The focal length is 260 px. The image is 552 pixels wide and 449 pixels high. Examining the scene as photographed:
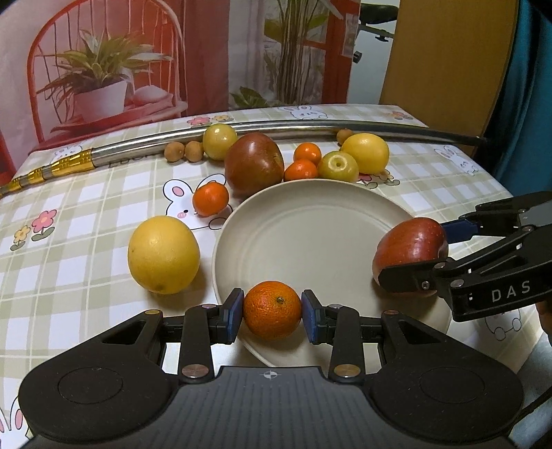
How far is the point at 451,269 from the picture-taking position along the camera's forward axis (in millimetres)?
113

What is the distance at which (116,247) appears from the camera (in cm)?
21.7

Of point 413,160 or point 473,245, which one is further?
point 413,160

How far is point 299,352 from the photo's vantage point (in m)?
0.160

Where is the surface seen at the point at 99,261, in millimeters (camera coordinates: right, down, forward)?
(-160, 26, 204)

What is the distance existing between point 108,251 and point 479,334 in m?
0.365

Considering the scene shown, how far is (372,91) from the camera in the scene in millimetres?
993

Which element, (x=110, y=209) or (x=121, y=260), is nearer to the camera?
(x=121, y=260)

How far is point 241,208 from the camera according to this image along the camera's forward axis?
22.3 centimetres

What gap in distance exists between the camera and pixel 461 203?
11.81 inches

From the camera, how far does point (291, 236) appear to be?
9.16 inches

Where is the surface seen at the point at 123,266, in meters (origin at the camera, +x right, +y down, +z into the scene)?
(-0.131, 0.029, 0.204)

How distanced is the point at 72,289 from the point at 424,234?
0.971 feet

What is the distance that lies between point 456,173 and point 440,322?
336mm

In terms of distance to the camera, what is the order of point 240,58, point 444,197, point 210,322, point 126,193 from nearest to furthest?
1. point 210,322
2. point 126,193
3. point 444,197
4. point 240,58

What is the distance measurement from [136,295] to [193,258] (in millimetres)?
65

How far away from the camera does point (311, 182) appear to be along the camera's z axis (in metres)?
0.253

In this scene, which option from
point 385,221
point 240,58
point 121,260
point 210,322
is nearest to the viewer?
point 210,322

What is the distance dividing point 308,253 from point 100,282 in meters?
0.187

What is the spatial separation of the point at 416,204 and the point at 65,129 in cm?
77.5

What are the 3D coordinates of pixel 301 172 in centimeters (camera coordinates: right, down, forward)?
(3.3, -6.4, 26.1)

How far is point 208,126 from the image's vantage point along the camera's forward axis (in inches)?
13.01

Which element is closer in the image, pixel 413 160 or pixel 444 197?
pixel 444 197
